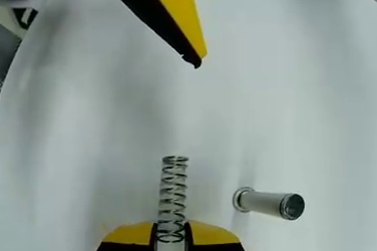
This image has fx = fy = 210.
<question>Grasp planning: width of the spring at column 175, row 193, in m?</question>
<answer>0.016 m wide.</answer>
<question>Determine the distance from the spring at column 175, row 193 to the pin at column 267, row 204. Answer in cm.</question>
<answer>approx 5.7 cm</answer>
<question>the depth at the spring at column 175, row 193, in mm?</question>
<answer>I'd say 124 mm.</answer>
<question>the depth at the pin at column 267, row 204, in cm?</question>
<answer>8.4 cm from the camera.</answer>
